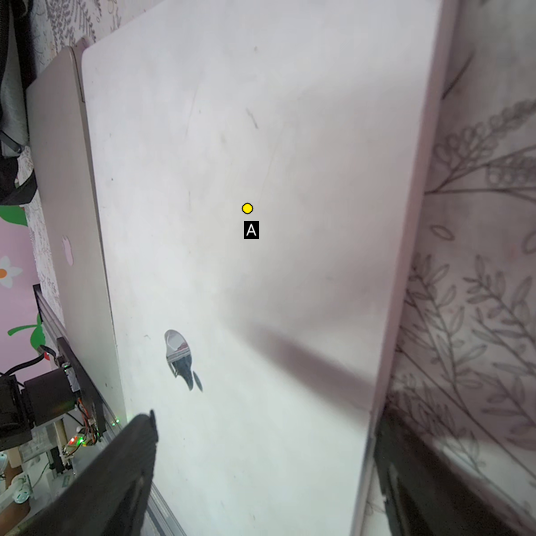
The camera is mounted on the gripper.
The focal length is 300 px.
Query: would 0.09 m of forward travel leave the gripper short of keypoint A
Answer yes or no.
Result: No.
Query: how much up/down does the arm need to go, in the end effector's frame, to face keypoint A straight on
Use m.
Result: I'd say 0.06 m up.
